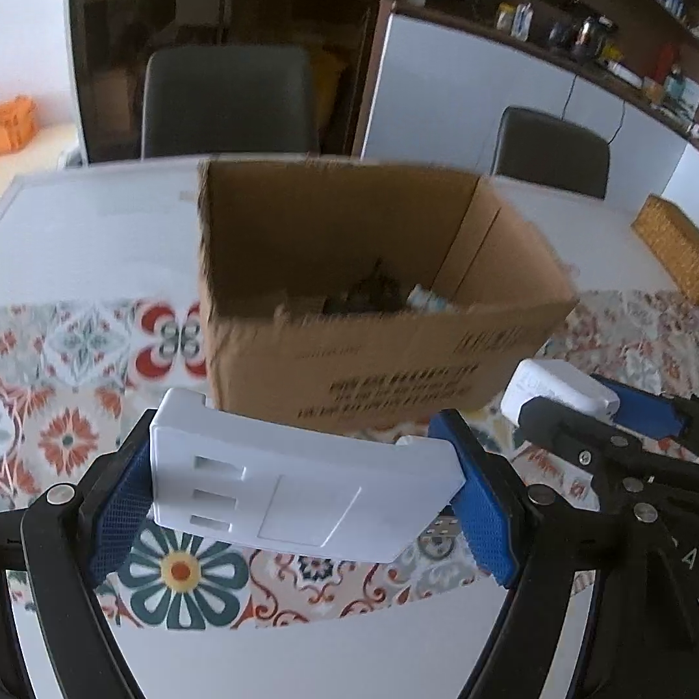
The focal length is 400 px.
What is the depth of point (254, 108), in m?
0.81
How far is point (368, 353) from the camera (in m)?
0.21
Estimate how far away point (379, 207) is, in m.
0.32
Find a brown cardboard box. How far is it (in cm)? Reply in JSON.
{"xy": [288, 230], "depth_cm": 32.0}
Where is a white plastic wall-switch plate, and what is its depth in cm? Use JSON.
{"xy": [234, 479], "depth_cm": 9.0}
